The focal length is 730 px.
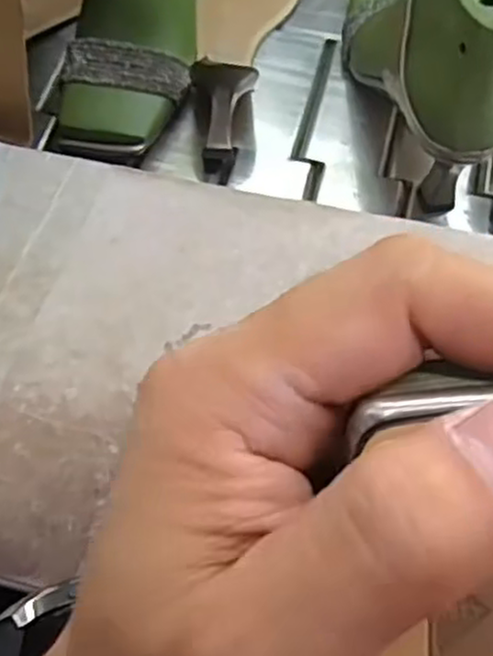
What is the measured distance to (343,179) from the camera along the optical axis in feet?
1.688

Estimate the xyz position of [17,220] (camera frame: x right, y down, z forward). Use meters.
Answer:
(-0.134, -0.063, 0.427)

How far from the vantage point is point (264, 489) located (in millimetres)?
120

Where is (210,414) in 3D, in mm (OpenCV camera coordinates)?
(-6, 14, 122)

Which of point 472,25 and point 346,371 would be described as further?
point 472,25

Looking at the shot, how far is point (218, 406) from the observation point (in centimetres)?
12.2

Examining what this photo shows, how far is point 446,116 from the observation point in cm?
42.4

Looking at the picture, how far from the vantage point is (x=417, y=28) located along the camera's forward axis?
0.450m

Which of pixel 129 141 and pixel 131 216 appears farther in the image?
pixel 129 141

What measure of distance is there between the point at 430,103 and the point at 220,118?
0.143 meters

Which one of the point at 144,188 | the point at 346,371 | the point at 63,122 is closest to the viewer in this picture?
the point at 346,371

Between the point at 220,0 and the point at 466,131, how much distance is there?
272 millimetres

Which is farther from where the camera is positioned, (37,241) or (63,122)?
(63,122)

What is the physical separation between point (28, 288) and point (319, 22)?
1.111 ft

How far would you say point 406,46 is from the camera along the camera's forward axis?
46.3 cm

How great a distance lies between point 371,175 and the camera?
1.717 ft

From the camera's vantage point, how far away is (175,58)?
534 millimetres

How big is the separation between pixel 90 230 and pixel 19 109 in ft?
0.342

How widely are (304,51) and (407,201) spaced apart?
158 mm

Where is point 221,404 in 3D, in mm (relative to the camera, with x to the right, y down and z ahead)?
(-4, 13, 122)

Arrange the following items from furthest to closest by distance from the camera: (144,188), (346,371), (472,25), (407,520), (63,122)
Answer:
(63,122)
(144,188)
(472,25)
(346,371)
(407,520)

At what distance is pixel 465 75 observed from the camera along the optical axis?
1.337 ft

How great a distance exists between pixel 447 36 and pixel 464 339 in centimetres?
35.1
